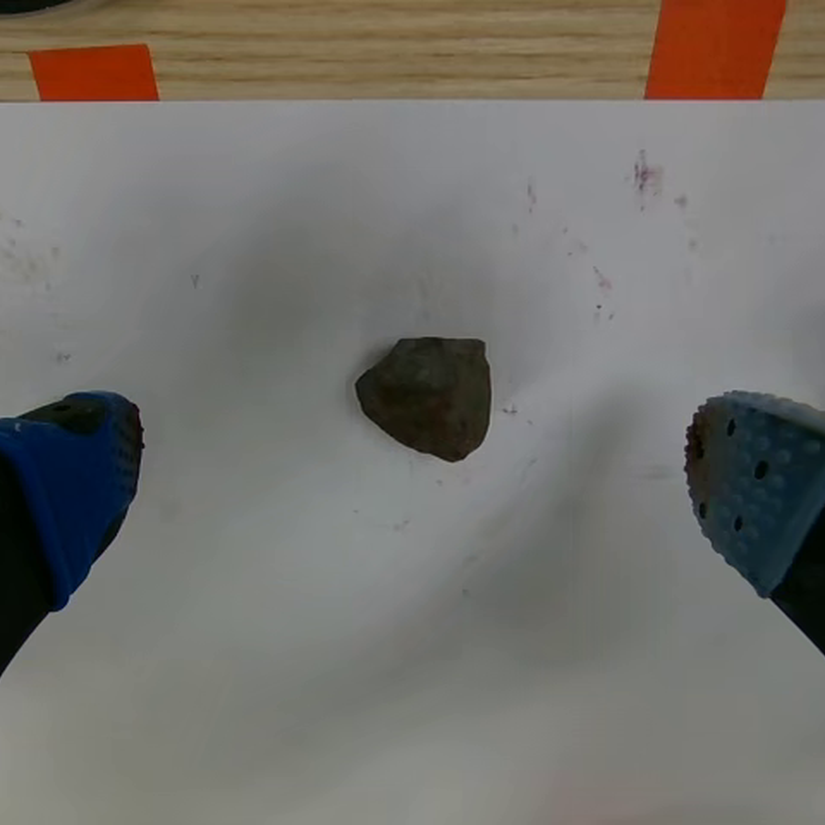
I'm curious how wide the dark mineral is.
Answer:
25 millimeters
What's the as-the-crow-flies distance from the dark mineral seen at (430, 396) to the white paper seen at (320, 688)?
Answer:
100 millimeters
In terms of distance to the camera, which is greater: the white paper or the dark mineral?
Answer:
the white paper
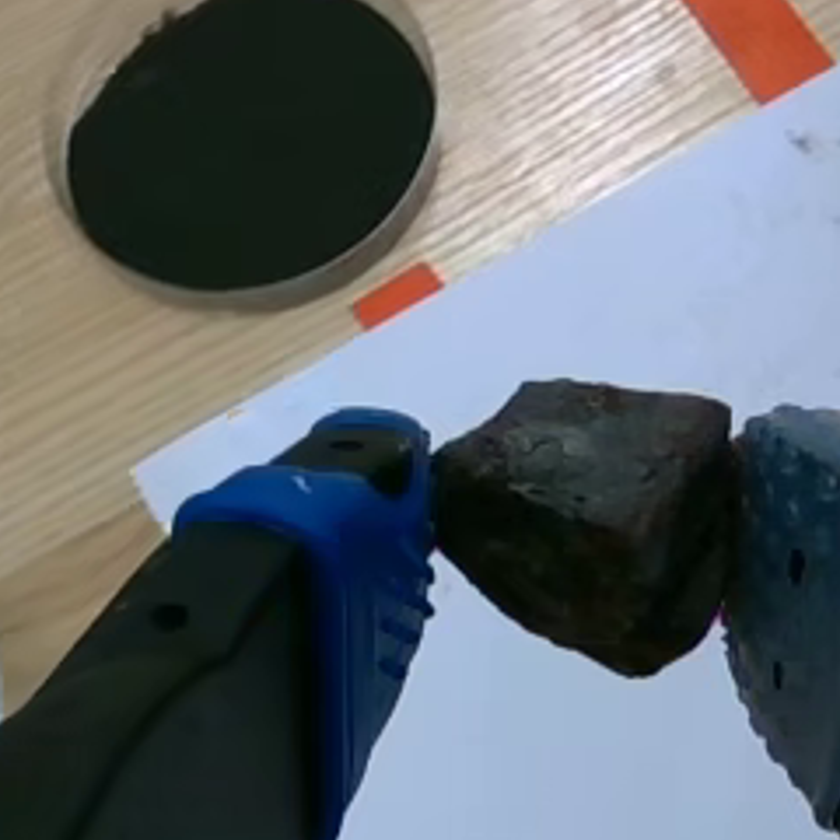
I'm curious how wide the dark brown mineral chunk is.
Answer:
31 millimeters
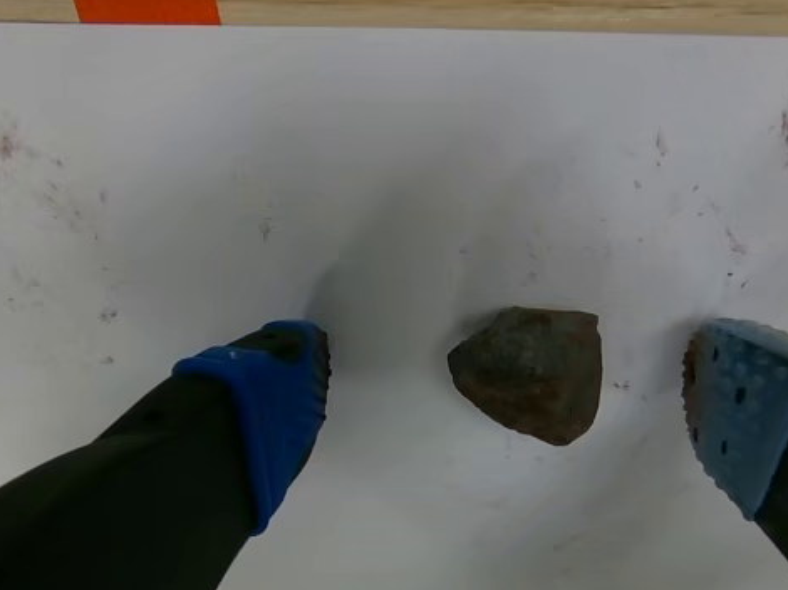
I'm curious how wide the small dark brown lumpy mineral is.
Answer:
25 millimeters
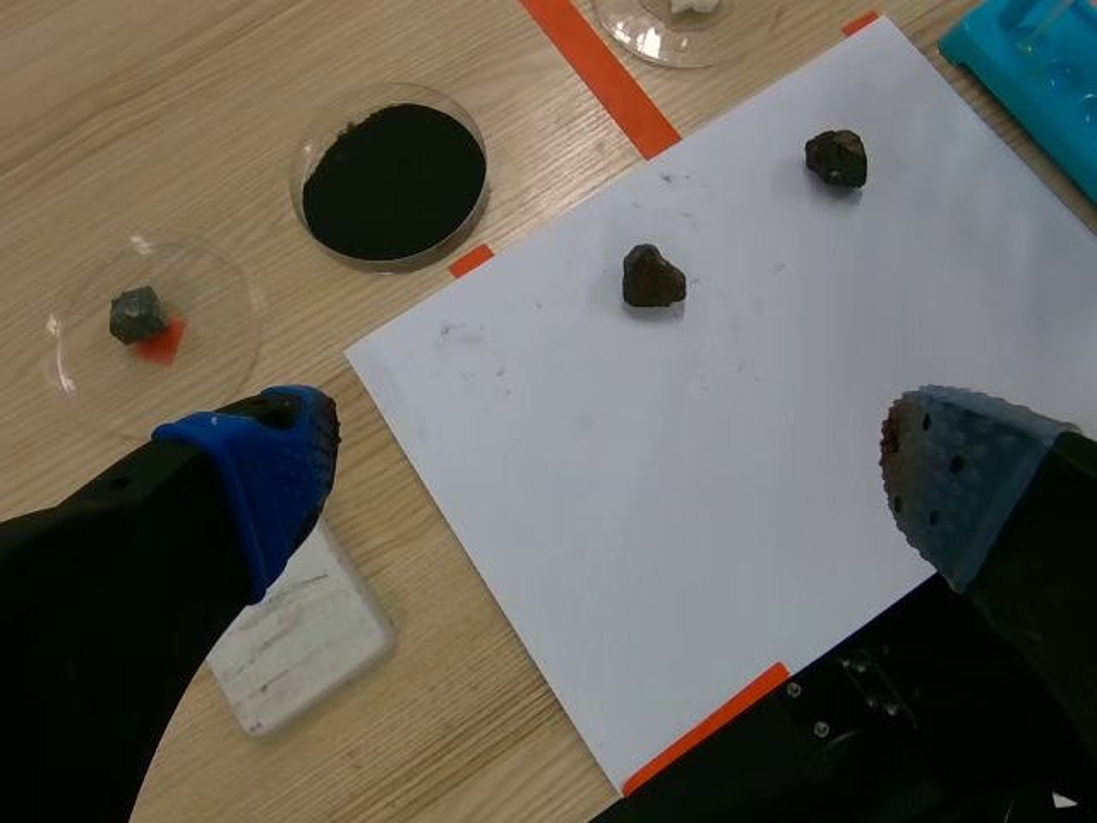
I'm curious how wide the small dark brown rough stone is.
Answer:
25 millimeters
